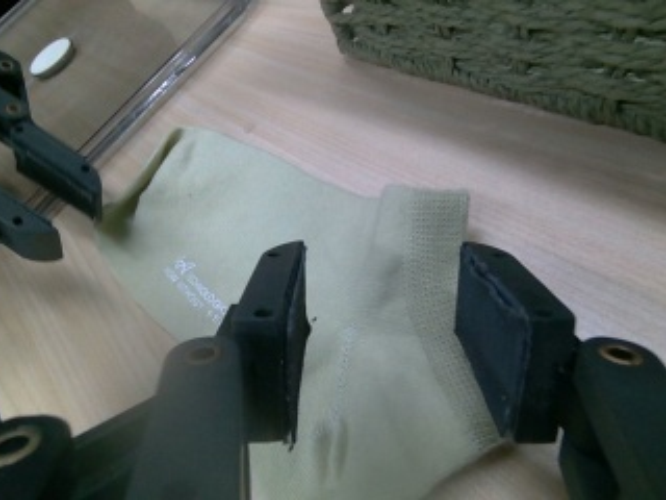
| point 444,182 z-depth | 147 millimetres. |
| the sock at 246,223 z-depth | 172 millimetres. |
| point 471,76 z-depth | 156 millimetres. |
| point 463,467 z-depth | 105 millimetres. |
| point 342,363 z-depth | 126 millimetres. |
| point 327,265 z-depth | 148 millimetres. |
